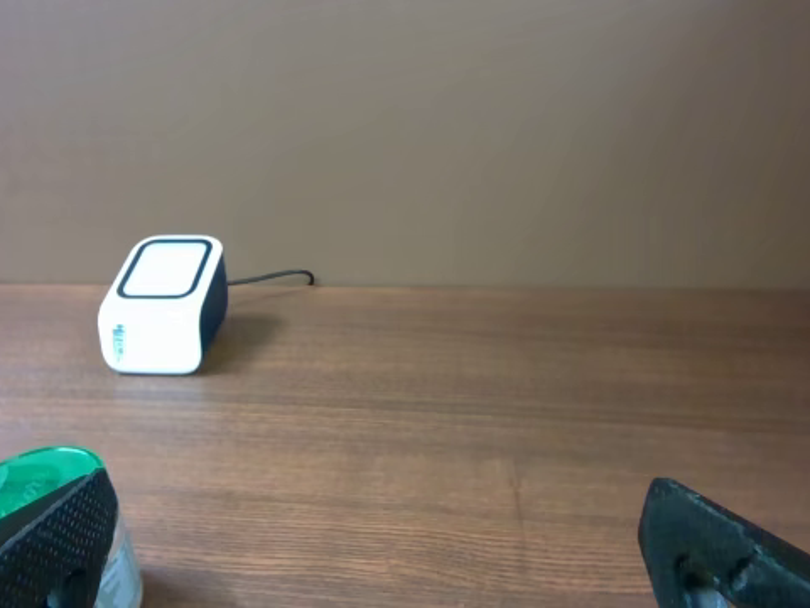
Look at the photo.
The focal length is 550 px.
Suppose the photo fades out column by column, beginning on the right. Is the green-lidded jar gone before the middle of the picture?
no
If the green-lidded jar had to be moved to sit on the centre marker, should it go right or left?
right
